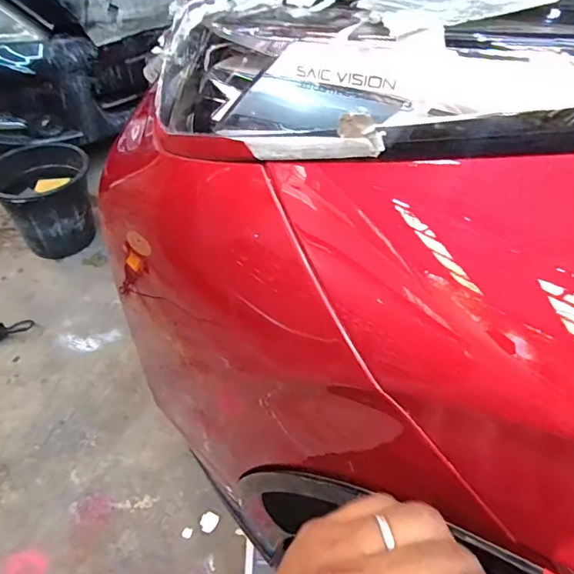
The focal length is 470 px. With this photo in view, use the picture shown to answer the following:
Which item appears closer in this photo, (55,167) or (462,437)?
(462,437)

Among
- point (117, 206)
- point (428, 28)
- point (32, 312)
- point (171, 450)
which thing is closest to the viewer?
point (428, 28)

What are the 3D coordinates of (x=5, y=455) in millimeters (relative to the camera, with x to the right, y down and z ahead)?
(-653, 390, 1042)

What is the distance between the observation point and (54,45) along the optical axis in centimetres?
144.6

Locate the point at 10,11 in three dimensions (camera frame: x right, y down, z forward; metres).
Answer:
(-0.985, -0.979, 1.547)

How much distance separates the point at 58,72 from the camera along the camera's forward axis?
1.485 meters

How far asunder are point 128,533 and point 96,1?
1.620m

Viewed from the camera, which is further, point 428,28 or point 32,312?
point 32,312

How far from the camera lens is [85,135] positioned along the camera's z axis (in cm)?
169.9

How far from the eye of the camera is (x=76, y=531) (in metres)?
0.950

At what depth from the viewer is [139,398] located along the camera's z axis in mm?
1171

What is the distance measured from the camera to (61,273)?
4.756 ft

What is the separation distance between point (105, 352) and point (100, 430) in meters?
0.232

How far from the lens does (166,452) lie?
1.090 meters

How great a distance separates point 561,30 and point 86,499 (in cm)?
111.8

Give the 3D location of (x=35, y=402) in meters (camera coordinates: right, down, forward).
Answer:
(-0.632, 0.288, 1.127)

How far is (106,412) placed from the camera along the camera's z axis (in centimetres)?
113.5

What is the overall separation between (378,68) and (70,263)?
146.8 cm

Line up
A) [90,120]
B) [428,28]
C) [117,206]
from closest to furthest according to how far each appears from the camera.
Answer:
[428,28] → [117,206] → [90,120]

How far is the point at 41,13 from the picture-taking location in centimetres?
152.1

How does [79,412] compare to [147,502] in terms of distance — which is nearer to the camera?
[147,502]

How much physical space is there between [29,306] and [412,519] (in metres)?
1.454

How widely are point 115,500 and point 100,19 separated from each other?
152.5 centimetres
